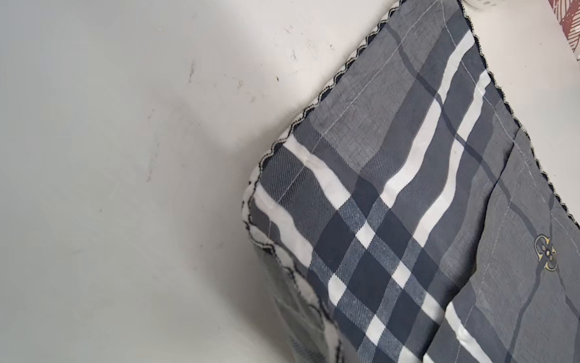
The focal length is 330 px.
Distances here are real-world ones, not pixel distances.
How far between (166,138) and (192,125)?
0.048ft

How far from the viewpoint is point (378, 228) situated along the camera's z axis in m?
0.23

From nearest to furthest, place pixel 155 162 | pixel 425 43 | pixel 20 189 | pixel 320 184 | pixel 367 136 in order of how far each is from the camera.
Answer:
pixel 20 189 < pixel 155 162 < pixel 320 184 < pixel 367 136 < pixel 425 43

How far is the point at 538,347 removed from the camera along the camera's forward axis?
0.28 m

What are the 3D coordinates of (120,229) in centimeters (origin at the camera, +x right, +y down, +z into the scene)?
(-7.5, 2.2, 16.3)

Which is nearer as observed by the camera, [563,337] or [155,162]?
[155,162]

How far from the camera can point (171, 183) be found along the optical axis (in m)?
0.18

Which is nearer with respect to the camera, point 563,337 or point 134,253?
point 134,253

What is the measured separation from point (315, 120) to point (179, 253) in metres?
0.11

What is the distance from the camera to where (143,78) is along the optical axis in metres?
0.18

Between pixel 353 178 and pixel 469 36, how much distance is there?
208 mm

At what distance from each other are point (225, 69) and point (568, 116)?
46.1 centimetres

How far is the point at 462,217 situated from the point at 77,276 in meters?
0.26

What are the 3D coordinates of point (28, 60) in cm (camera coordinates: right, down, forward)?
(-10.8, -4.6, 16.5)

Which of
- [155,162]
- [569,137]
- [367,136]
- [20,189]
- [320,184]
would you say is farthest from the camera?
[569,137]

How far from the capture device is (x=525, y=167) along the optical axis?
0.33 m

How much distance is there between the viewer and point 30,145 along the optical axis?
0.16m

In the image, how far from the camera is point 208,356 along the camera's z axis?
0.16 meters

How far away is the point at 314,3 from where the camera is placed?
24.5 centimetres

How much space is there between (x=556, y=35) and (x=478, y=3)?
21.8 cm

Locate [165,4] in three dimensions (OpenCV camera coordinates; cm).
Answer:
(-6.3, -8.5, 19.7)

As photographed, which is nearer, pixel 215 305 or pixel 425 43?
pixel 215 305

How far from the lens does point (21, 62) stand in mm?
163
